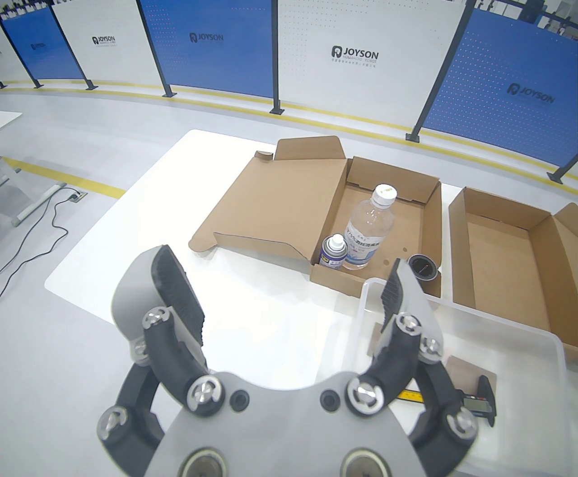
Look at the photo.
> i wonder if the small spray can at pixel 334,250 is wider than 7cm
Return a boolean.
false
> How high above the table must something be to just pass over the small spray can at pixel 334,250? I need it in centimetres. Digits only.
11.6
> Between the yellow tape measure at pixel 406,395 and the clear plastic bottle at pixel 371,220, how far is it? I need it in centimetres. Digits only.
27.1
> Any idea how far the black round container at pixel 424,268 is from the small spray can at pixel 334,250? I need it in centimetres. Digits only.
16.6
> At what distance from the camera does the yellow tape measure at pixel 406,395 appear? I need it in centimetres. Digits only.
31.6
